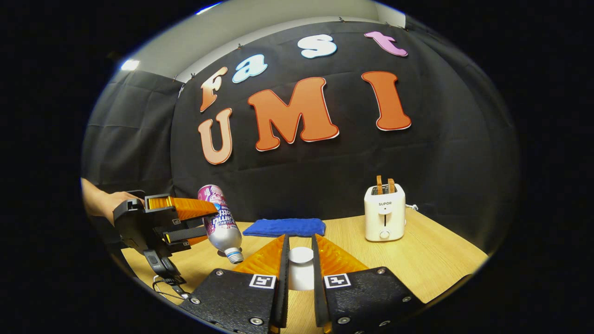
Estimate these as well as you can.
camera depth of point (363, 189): 50.1 centimeters
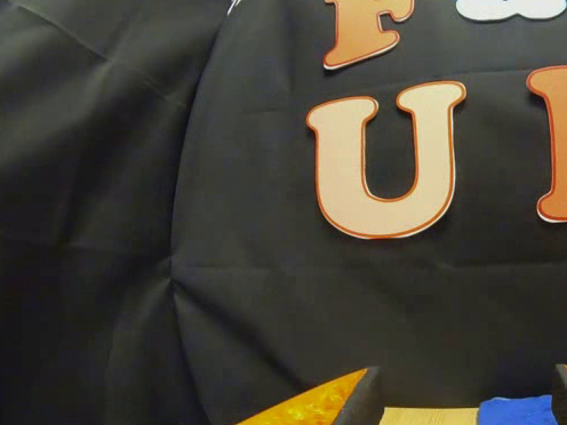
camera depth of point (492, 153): 53.4 centimeters
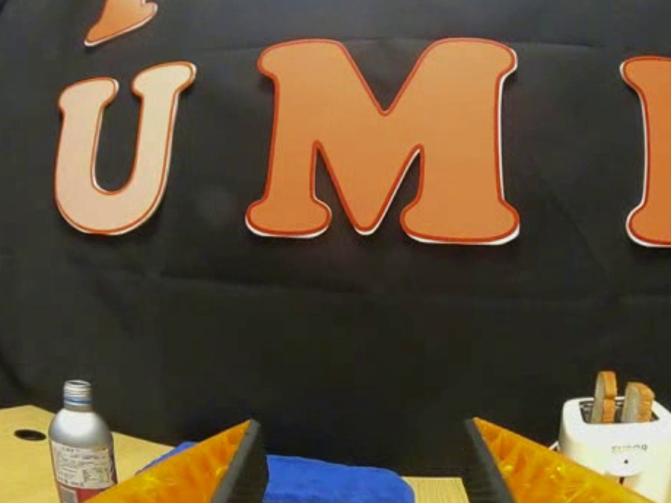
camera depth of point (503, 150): 51.9 centimeters
